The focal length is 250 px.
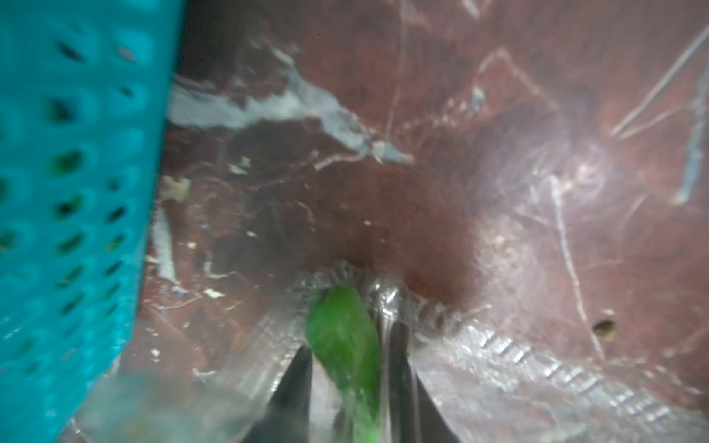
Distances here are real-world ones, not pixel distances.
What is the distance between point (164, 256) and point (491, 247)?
0.124 meters

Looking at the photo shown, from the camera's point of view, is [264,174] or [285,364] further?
[285,364]

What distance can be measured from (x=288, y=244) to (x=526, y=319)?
82 millimetres

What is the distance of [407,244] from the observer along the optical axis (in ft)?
0.259

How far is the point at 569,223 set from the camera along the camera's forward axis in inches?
2.61

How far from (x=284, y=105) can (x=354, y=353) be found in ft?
0.242

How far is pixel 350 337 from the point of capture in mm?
81

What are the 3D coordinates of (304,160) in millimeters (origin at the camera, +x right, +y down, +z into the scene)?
(-13, -16, 76)

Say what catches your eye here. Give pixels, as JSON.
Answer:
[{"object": "single pepper", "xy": [337, 326]}]

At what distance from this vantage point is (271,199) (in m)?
0.083

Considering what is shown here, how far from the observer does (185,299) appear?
0.112 meters

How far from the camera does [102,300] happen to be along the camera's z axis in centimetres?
9.3

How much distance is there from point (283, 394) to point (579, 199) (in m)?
0.093

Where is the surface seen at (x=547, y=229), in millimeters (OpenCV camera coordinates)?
(54, 3, 68)

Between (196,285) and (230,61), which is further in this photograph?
(196,285)

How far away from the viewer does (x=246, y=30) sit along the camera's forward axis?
0.066m

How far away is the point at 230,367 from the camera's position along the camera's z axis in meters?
0.124

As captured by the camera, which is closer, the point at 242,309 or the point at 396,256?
the point at 396,256
